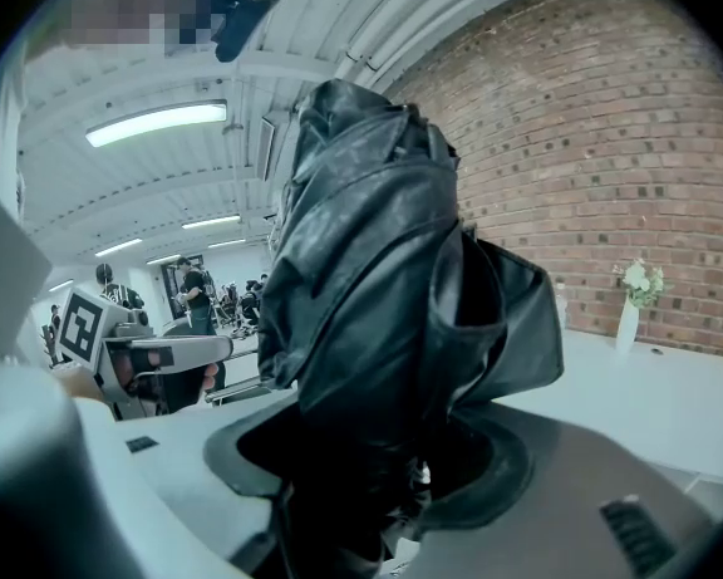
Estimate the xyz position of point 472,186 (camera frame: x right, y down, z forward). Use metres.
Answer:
(0.585, -0.550, 0.849)

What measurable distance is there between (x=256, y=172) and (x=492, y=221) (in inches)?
111.84

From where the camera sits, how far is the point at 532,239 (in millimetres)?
666

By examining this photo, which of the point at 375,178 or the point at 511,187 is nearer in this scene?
the point at 375,178

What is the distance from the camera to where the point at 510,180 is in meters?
0.68

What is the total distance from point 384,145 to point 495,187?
1052mm

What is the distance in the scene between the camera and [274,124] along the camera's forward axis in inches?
54.92

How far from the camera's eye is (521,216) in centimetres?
68.5

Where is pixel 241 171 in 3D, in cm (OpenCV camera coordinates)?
(-177.6, -173.9, 229.3)

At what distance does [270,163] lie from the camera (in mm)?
2061

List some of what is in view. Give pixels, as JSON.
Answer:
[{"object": "umbrella", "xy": [369, 294]}]

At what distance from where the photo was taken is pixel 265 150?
1.75 meters

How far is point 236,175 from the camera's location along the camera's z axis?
2266mm

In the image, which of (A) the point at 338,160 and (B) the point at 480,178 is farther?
(B) the point at 480,178

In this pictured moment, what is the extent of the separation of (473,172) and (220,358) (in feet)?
3.93

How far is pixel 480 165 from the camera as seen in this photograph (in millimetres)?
775

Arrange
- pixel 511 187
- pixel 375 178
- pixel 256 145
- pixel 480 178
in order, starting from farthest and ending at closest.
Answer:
1. pixel 256 145
2. pixel 480 178
3. pixel 511 187
4. pixel 375 178

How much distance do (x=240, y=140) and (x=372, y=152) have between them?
2.83m
